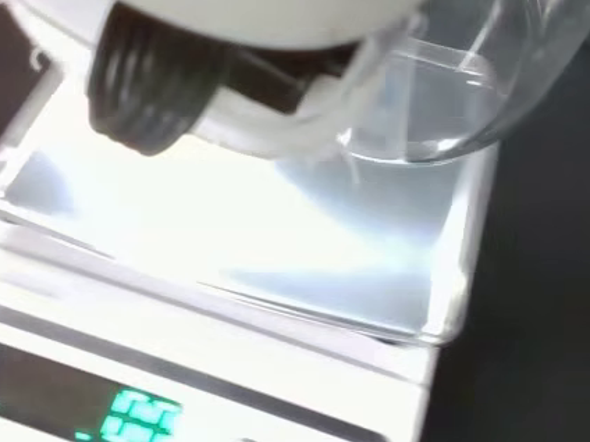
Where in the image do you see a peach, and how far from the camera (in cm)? peach not visible
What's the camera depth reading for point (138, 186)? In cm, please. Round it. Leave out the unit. 33
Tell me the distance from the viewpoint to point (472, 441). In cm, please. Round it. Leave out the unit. 31
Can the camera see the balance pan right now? yep
